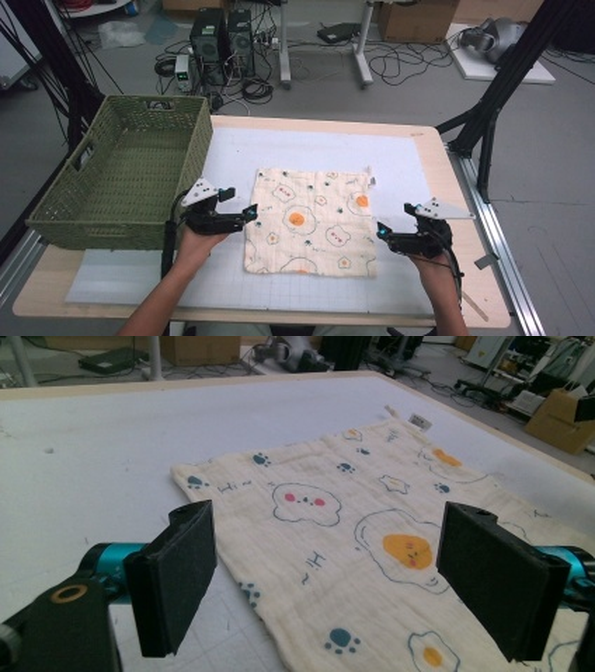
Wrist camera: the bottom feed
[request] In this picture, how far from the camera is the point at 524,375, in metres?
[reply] ~3.333 m.
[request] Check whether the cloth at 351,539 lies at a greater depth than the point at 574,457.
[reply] No.
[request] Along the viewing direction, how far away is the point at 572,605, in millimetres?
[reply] ~67 mm.
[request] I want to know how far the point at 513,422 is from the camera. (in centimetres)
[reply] ~280.1 cm.
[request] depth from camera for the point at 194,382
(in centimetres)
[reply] ~38.2 cm.
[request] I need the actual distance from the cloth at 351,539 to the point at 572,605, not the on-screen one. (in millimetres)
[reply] ~156 mm.
